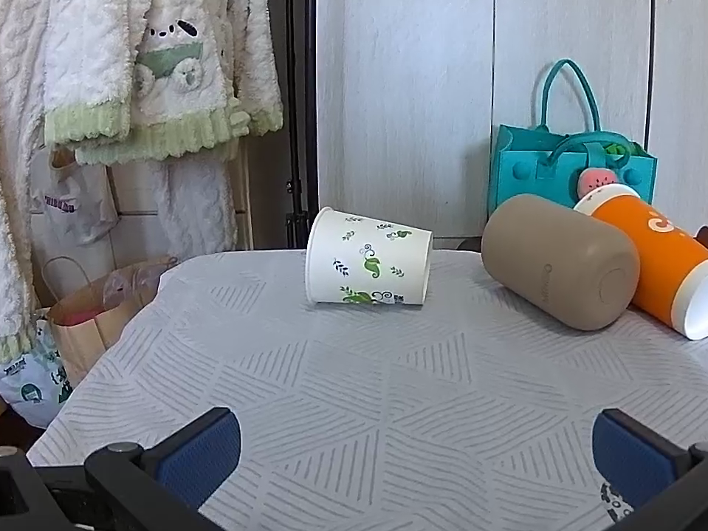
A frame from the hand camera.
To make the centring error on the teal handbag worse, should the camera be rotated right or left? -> left
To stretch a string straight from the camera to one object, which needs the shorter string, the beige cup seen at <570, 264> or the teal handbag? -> the beige cup
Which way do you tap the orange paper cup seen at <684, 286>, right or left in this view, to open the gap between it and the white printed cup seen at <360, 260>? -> right
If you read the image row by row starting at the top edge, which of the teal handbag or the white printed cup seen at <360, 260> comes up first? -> the teal handbag
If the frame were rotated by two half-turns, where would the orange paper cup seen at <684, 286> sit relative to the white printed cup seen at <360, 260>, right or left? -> right
